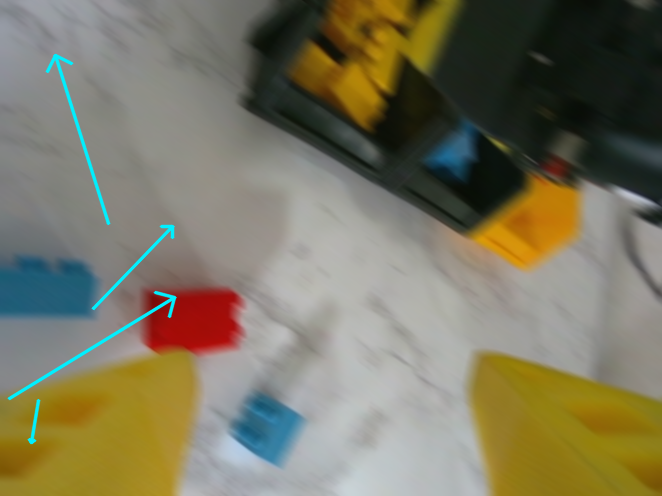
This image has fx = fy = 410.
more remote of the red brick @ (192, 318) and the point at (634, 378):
The point at (634, 378).
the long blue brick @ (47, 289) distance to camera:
166 mm.
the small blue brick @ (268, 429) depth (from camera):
235 mm.
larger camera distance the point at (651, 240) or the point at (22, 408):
The point at (651, 240).
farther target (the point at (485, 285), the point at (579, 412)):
The point at (485, 285).
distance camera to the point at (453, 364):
409 mm.
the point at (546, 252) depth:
432 mm.
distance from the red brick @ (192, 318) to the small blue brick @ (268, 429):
84 mm.
